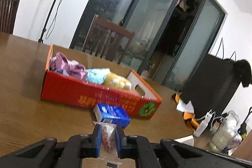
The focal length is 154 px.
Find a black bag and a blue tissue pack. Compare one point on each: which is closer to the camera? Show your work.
Black bag: pixel (216, 93), depth ≈ 58.5 cm
Blue tissue pack: pixel (112, 116), depth ≈ 33.6 cm
Depths: 33.6 < 58.5
Closer to the camera: blue tissue pack
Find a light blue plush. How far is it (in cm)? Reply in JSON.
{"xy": [96, 75], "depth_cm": 45.4}
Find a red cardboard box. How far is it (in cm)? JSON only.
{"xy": [93, 98], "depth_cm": 35.3}
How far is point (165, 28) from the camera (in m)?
2.138
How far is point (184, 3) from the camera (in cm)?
211.9
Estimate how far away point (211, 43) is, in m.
2.351
